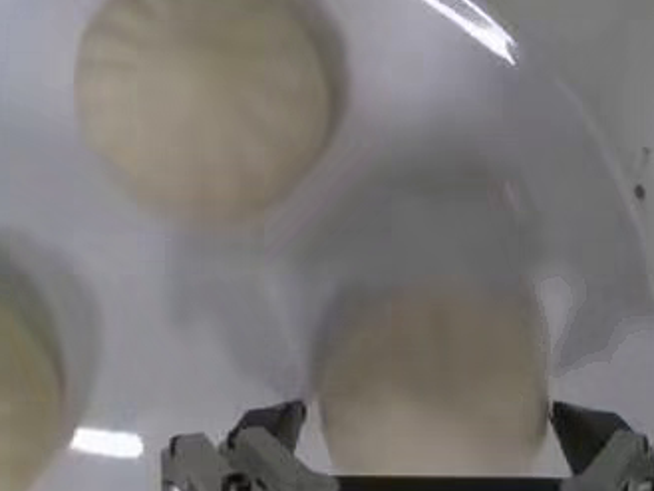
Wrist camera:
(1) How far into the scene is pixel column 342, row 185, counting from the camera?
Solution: 238mm
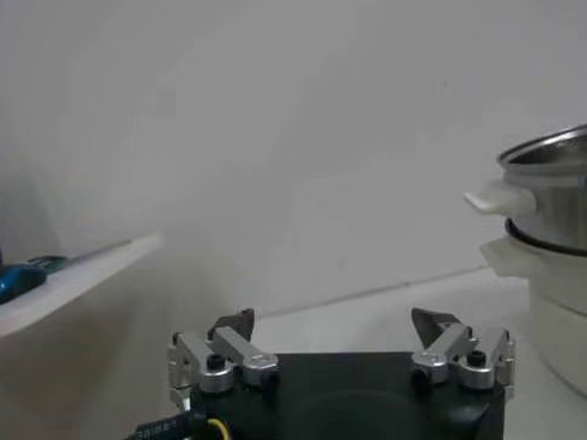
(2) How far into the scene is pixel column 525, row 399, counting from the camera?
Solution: 356mm
